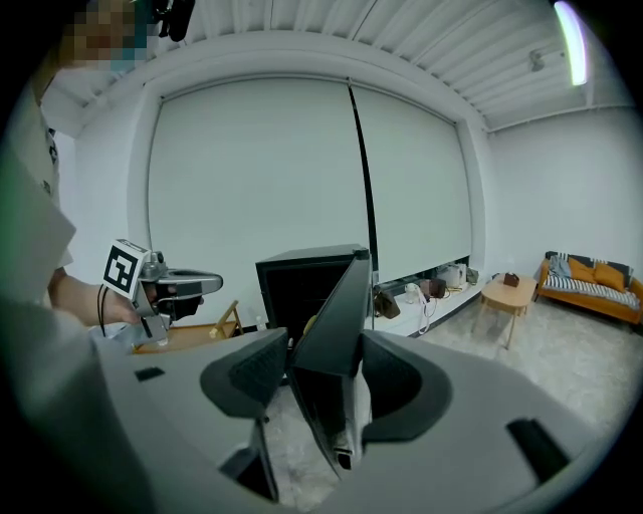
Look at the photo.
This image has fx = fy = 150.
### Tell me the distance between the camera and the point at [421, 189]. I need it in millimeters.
1313 millimeters

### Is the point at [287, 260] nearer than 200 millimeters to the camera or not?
No

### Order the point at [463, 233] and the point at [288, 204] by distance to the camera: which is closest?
The point at [288, 204]

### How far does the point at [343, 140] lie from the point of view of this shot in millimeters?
1067 millimeters

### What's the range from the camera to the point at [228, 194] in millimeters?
904 millimeters

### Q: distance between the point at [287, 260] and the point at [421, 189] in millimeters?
1543 millimeters

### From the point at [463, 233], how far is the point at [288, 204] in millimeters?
2208 millimeters

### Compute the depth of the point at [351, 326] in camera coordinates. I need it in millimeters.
113 millimeters

